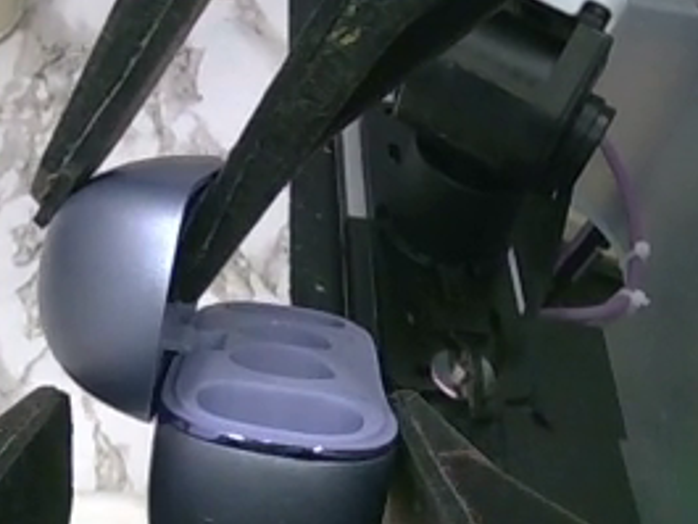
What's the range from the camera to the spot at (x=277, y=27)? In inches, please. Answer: 24.9 inches.
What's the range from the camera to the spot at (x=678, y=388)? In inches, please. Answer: 20.1 inches.
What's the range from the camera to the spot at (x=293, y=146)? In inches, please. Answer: 4.6 inches.
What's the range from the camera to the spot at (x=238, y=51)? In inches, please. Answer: 23.9 inches.
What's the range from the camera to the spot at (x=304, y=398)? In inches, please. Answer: 4.5 inches.
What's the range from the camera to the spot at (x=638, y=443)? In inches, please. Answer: 18.9 inches.
